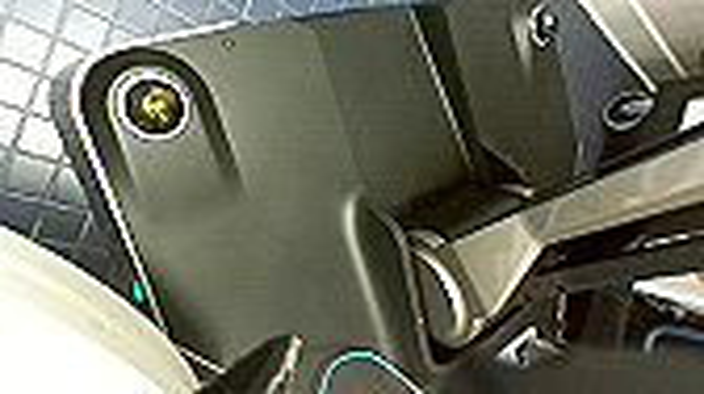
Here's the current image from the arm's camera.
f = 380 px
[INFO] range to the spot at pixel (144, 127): 314 mm
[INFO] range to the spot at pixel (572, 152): 616 mm
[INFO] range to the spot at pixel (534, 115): 565 mm
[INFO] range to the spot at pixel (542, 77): 569 mm
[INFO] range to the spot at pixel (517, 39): 542 mm
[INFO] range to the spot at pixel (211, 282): 332 mm
